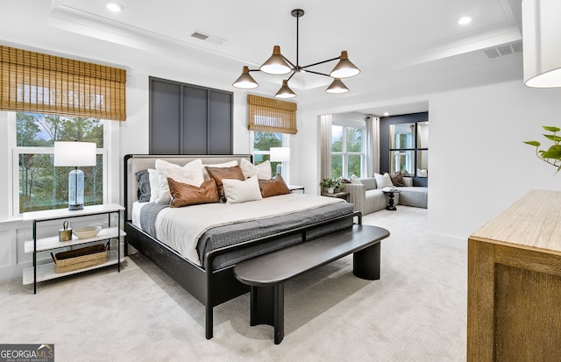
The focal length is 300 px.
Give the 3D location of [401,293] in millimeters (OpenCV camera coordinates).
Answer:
(1131, 1045, 2754)

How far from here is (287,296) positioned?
268 centimetres

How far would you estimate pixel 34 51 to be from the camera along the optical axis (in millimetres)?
3109

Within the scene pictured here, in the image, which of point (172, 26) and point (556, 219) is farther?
point (172, 26)

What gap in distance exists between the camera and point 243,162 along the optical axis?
14.9 feet

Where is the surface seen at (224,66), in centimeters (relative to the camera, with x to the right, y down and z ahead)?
(-76, -158, 406)

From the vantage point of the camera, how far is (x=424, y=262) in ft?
11.7

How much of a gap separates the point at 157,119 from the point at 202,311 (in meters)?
2.72

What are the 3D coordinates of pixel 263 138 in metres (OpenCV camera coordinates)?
(-0.32, -0.81, 5.59)

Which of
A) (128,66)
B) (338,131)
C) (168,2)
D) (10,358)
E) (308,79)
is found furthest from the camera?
(338,131)

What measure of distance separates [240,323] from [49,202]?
271 centimetres

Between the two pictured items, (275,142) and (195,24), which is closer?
(195,24)

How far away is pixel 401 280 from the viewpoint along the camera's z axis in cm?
303

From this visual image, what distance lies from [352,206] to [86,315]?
288 centimetres

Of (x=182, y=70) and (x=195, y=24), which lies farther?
(x=182, y=70)

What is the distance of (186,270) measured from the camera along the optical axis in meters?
2.36

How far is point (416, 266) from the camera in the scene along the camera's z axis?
342cm

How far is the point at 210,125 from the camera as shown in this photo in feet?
15.1

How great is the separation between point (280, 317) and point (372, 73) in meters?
3.54

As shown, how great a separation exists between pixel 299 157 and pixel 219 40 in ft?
10.6

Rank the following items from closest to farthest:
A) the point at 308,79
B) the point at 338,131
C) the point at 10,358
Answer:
1. the point at 10,358
2. the point at 308,79
3. the point at 338,131

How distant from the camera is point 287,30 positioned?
10.3 feet

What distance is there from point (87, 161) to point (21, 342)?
1698 mm
